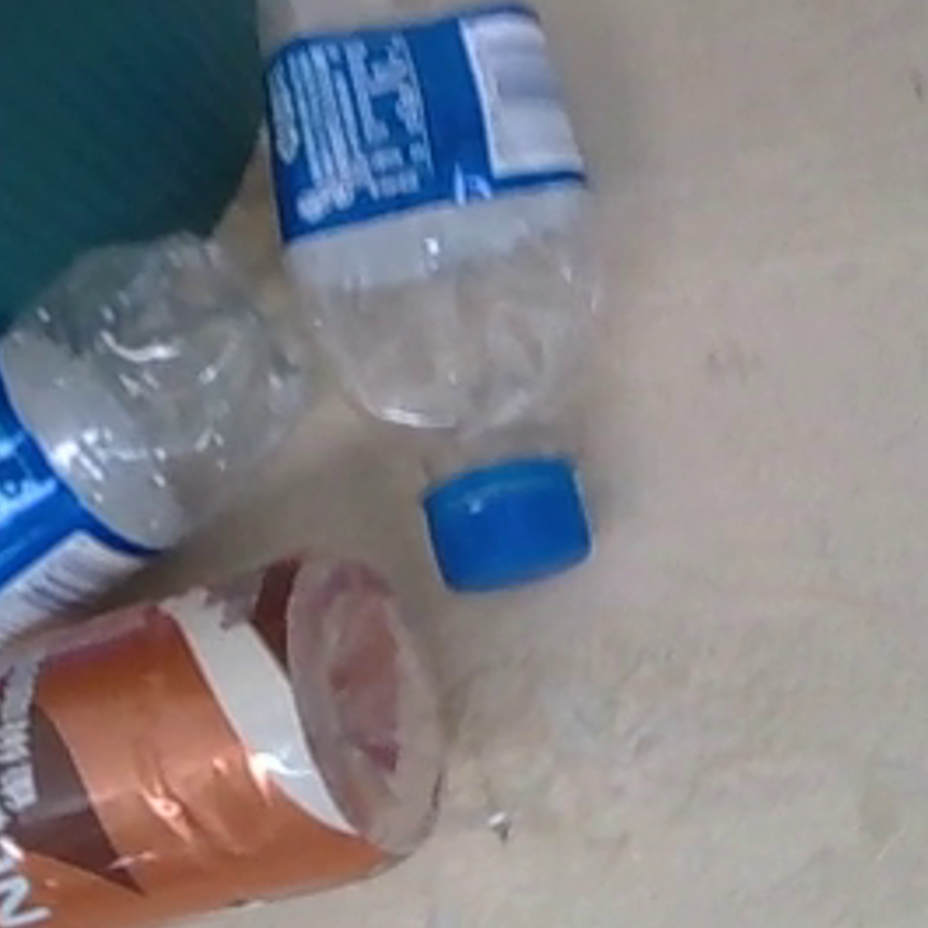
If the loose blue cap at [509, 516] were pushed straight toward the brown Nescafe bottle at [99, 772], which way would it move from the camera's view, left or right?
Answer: left
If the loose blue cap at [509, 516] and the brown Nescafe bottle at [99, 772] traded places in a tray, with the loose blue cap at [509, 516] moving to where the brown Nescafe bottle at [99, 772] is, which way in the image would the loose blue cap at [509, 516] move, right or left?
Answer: left
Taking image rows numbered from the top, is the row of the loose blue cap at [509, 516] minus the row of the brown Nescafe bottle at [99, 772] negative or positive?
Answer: negative
